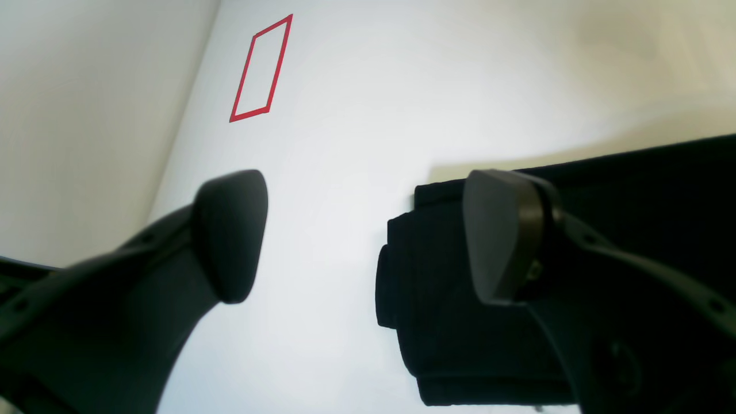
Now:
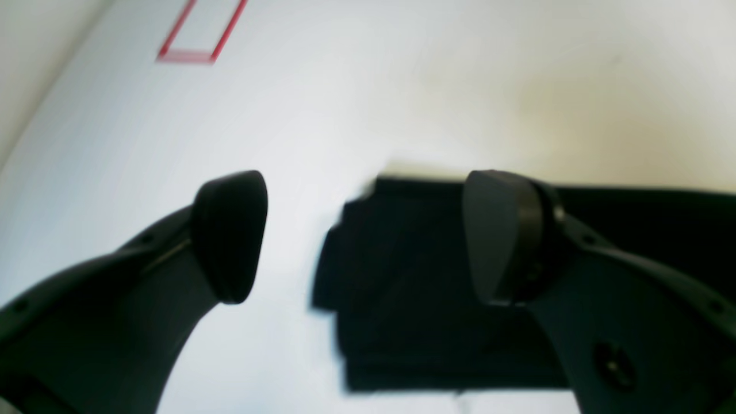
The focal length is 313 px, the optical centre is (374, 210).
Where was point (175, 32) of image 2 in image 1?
[239, 91]
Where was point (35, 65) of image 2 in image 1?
[155, 150]
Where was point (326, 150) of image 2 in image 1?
[370, 168]
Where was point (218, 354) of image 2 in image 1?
[312, 371]
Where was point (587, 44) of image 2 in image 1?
out of view
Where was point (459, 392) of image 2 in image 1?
[539, 405]
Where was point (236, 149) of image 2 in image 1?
[298, 185]
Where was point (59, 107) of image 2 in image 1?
[176, 179]
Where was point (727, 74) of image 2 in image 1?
out of view
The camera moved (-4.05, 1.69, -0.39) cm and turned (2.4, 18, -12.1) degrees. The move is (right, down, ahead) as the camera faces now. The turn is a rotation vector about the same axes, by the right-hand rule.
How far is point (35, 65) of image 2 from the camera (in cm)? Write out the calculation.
Match in image 1: (155, 150)
Lens distortion: too large to triangulate
Depth ≈ 38.6 cm
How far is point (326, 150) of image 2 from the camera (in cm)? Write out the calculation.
Match in image 1: (370, 168)
Lens distortion: small
Corrected for the turn = (370, 168) rotated by (-2.4, -18, 12.1) degrees = (277, 169)
Disparity in x = 277 − 326 = -49 px
Pixels from centre = 277 − 374 = -97 px
Depth = (focal length × move right − pixels from centre × move ahead) ÷ disparity = (313 × (-4.05) − (-97) × (-0.39)) ÷ (-49) = (-1267.65 − 37.83) ÷ (-49) = -1305.48 ÷ (-49) = 26.6 cm
